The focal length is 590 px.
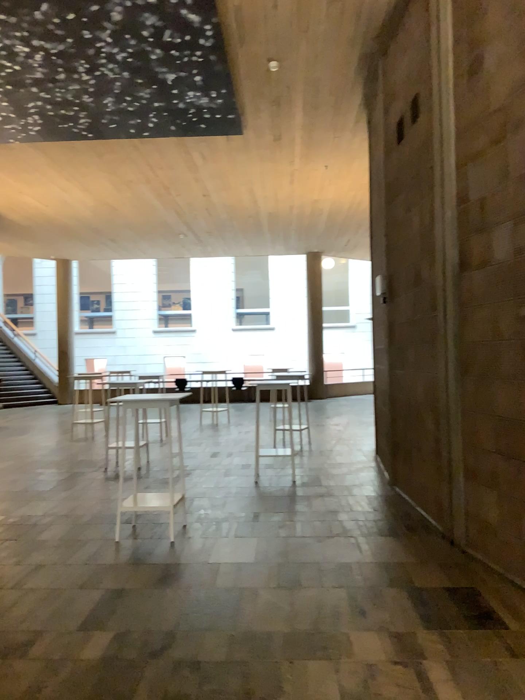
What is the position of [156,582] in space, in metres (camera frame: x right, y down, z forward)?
(-0.71, 1.55, 3.88)

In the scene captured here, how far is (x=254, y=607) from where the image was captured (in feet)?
11.4

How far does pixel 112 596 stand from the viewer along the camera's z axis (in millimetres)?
3686

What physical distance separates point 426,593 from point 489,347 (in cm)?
164

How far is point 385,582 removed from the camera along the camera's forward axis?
3820 mm

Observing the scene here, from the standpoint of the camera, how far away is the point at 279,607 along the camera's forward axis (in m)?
3.46

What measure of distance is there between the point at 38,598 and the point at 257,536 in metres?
1.72

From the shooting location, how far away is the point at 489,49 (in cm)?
392

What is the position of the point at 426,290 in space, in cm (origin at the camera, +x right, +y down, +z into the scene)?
(138, -49, 496)

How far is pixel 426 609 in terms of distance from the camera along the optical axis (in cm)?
341

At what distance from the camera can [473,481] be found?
4207mm

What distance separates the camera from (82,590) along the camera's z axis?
12.4 feet

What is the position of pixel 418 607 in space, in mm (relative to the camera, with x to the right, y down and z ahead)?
(911, 1525, 3447)

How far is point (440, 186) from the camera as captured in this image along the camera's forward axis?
15.1ft
